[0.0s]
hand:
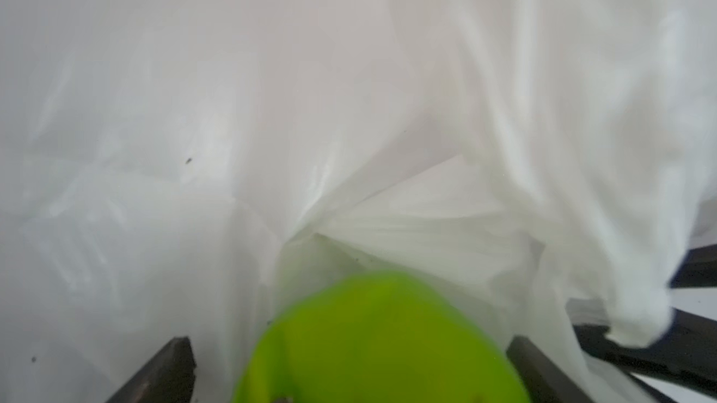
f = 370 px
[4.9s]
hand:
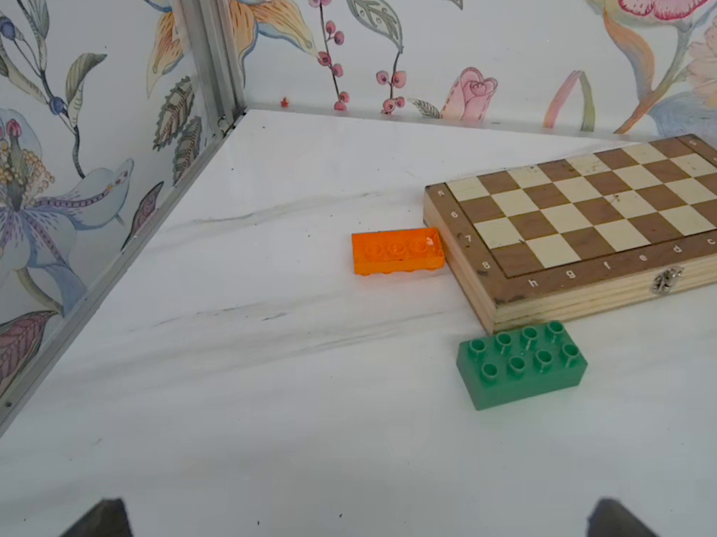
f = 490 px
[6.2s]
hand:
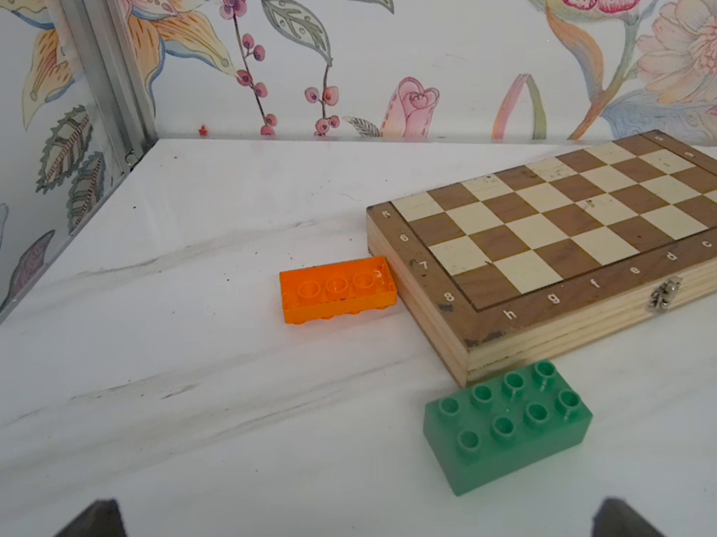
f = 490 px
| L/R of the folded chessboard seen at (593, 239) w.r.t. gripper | right |
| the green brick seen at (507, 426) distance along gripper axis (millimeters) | 87 |
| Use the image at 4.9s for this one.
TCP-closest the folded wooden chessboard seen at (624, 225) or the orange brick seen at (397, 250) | orange brick |
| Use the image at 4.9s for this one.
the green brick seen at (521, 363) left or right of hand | right |
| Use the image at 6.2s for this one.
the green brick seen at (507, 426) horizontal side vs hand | right |
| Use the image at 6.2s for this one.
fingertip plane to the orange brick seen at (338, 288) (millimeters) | 179 |
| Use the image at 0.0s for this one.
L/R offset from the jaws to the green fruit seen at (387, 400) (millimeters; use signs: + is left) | -8 |
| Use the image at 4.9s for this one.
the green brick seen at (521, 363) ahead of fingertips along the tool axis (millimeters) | 151 |
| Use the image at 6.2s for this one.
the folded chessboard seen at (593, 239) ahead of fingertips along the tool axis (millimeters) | 183 |
